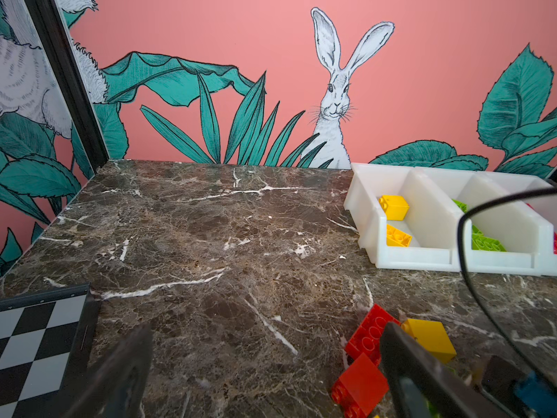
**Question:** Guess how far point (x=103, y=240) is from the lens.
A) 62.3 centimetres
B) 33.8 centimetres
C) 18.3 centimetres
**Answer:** B

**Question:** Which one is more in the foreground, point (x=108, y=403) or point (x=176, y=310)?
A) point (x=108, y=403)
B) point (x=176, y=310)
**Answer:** A

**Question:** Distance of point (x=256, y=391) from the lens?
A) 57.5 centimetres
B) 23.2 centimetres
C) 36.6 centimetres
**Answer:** B

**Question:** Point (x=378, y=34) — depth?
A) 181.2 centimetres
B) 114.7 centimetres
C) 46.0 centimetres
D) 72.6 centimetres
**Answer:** C

